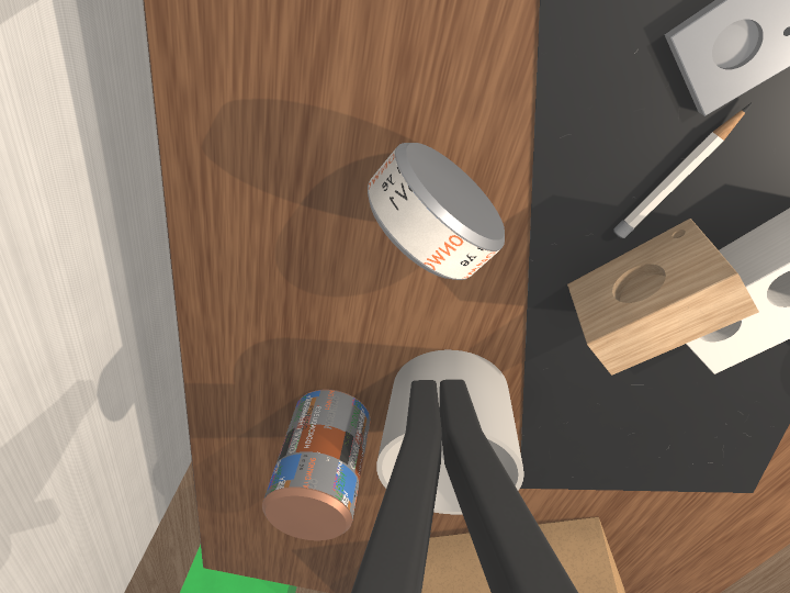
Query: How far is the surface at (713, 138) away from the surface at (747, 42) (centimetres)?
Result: 5.0
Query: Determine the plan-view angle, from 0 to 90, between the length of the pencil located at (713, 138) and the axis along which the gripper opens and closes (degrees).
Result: 59
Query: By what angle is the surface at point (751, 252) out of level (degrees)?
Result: 90
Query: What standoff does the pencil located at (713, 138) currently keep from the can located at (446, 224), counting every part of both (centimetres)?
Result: 8.3
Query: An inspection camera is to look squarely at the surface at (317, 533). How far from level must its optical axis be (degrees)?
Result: 90
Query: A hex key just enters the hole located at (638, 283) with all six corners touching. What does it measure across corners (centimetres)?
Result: 3.4
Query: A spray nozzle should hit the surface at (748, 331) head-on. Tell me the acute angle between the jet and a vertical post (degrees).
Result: 0
